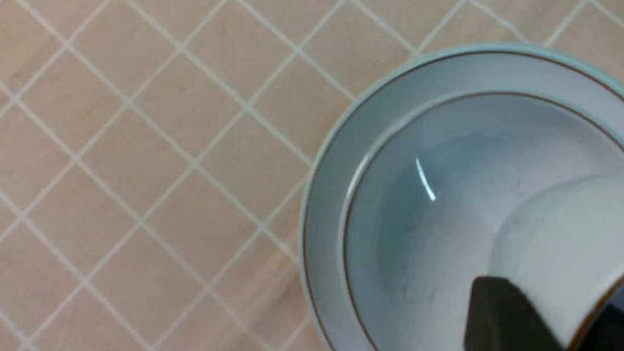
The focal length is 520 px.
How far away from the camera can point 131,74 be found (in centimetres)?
27.8

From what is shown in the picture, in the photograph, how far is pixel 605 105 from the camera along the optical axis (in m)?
0.23

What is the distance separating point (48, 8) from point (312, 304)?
8.34 inches

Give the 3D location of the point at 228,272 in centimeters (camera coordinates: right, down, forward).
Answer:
(-4.1, 4.8, 25.8)

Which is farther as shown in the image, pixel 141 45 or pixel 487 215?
pixel 141 45

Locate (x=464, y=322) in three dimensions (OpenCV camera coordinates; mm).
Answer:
(70, 67, 237)

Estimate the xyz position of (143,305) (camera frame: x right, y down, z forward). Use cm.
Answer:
(-8.3, 6.4, 26.0)

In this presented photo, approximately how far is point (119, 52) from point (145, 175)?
2.66 inches

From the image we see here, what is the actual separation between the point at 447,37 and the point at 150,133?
0.16 m

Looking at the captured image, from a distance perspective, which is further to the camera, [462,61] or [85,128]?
[85,128]

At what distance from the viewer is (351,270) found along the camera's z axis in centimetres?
24.1

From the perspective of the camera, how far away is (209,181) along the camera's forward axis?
0.873 ft

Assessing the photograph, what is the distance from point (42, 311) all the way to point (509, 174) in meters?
0.24

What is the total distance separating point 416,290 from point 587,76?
126 millimetres

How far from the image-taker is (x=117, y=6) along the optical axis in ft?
0.93

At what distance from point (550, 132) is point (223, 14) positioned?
17.5cm

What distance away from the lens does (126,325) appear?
260mm

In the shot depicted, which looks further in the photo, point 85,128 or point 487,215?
point 85,128

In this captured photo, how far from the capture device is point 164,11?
0.28 meters

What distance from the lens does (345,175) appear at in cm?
24.5

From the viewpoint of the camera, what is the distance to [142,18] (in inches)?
11.11
